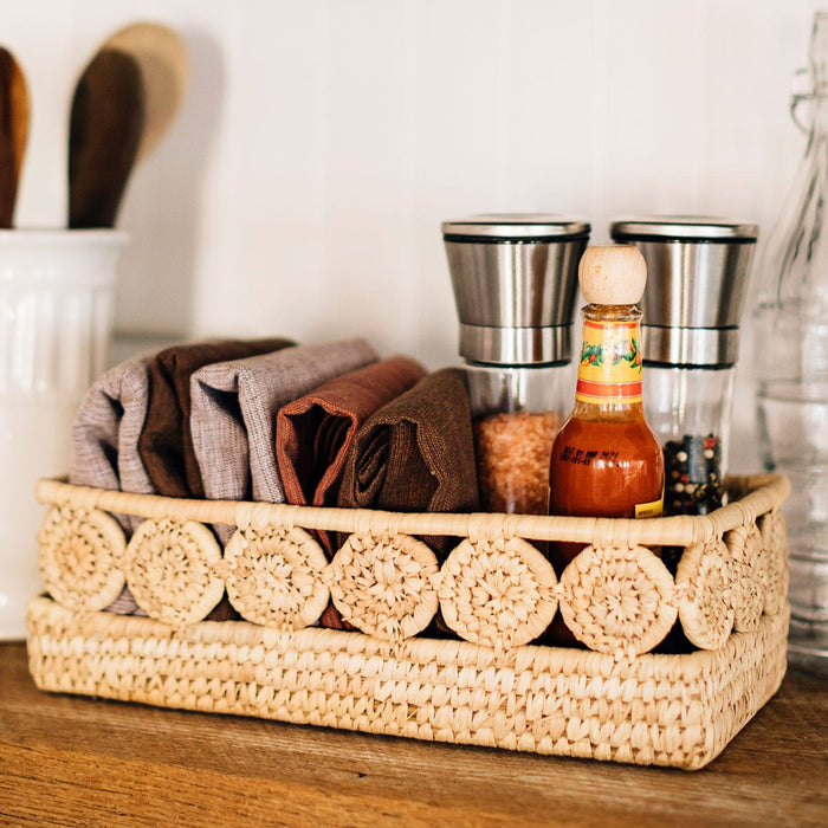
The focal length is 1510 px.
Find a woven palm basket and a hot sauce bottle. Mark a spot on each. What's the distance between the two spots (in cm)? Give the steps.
Woven palm basket: pixel (407, 600), depth ~ 64.1 cm
Hot sauce bottle: pixel (608, 406), depth ~ 63.2 cm
Difference in the image plane ~ 11.8 cm
Depth difference = 64.1 - 63.2 = 0.9 cm
Straight-line distance = sqrt(difference in the image plane**2 + depth difference**2) = sqrt(11.8**2 + 0.9**2) = 11.8 cm
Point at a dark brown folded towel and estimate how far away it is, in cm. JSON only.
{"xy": [415, 463], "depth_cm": 65.1}
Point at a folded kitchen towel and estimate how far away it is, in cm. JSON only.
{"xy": [121, 437], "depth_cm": 68.4}
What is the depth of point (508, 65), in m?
0.80
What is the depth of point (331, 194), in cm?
84.3
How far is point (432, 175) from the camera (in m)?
0.82
